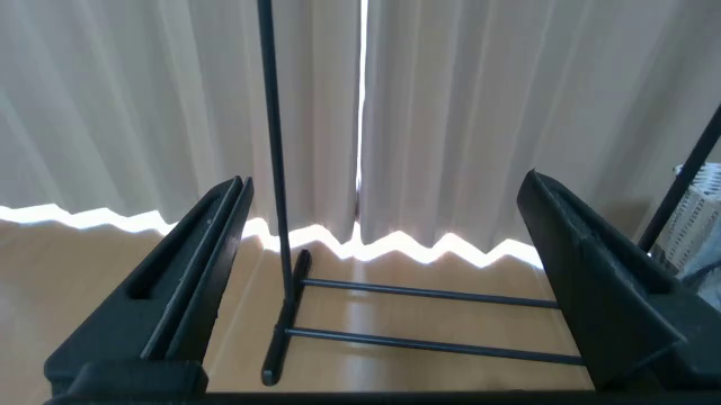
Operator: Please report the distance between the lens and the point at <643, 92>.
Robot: 0.804 meters.
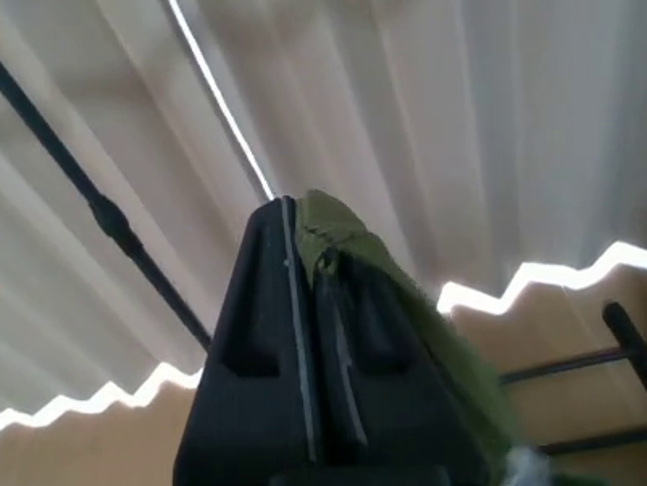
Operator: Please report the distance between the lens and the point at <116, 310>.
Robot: 1.221 meters.
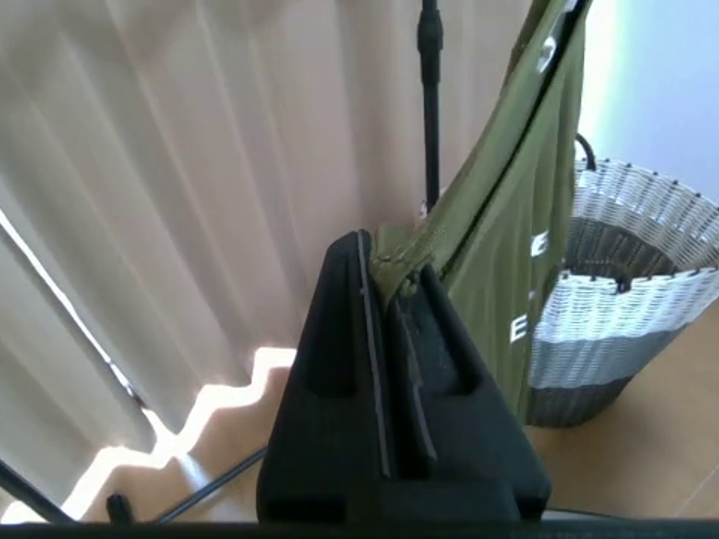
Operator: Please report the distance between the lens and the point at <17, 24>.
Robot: 0.602 meters.
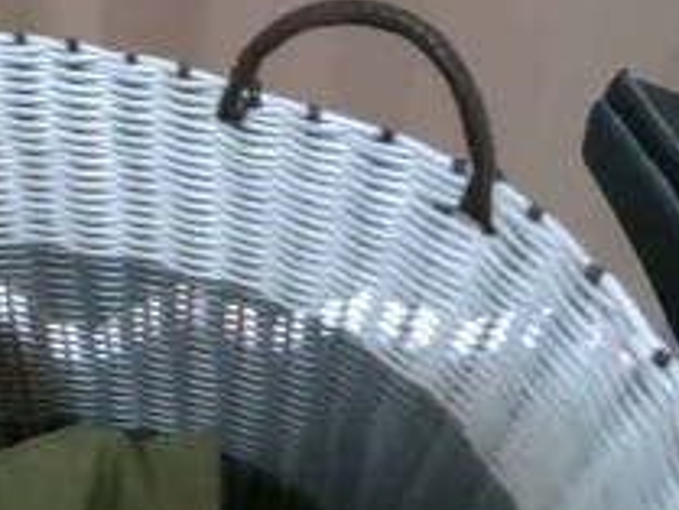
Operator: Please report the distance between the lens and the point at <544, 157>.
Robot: 1.017 meters.
